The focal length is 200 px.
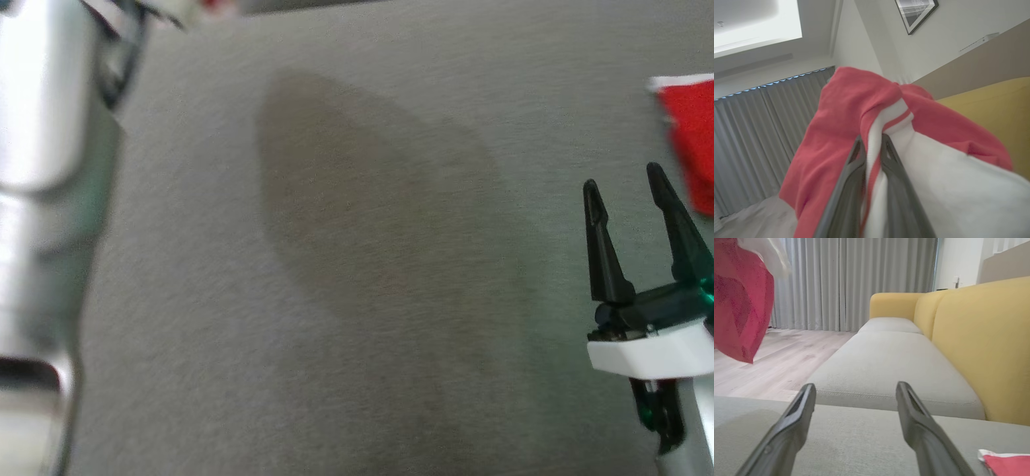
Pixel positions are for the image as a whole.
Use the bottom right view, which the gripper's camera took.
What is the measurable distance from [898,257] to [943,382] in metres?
3.210

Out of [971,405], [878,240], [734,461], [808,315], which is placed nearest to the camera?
[734,461]

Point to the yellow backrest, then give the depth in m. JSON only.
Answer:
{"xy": [1020, 344], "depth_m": 0.516}

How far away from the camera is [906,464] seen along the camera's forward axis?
269 mm

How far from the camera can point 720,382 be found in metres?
1.378

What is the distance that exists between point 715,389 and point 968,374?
1.509 meters

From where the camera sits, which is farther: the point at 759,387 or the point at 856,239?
the point at 856,239

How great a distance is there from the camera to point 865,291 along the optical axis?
3.555m

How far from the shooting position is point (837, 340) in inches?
114.04

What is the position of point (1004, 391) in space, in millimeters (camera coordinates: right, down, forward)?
(346, 93, 549)

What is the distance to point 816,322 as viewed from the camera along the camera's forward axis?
3742mm

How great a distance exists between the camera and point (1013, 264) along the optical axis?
46.54 inches

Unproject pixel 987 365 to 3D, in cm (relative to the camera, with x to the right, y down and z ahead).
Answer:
(35.2, 2.7, 64.5)

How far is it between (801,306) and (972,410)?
3.671 meters

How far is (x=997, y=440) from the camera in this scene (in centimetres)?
35.0

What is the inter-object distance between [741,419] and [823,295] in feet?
11.669

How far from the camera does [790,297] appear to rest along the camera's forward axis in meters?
3.686

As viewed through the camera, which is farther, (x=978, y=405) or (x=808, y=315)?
(x=808, y=315)
